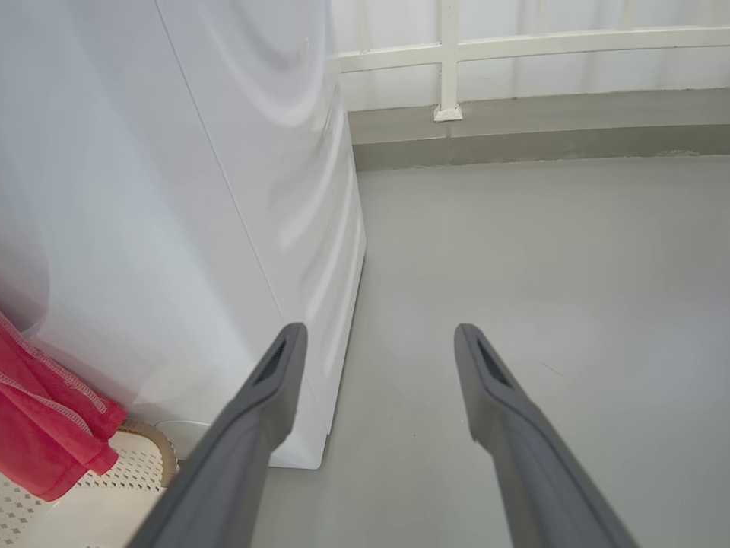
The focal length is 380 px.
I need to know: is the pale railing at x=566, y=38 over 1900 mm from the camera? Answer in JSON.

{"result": false}

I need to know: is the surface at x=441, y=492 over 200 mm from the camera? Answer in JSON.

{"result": true}

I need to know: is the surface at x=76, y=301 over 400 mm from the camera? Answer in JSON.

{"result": false}

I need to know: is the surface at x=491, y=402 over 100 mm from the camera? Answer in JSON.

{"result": false}

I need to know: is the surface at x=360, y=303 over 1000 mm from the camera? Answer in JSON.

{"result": false}

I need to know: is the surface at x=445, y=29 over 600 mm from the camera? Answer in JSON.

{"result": true}

